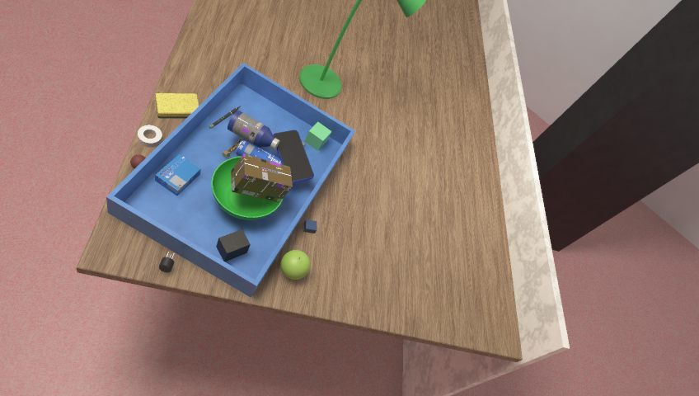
The image puts point (293, 191) at a depth of 1.39 meters.
In camera coordinates, the phone @ (293, 155) has a depth of 1.38 meters.
Looking through the camera, the box @ (177, 174) is about 1.26 meters away.
The actual distance between the phone @ (293, 155) and the bottle @ (252, 130) is close to 0.13 meters.
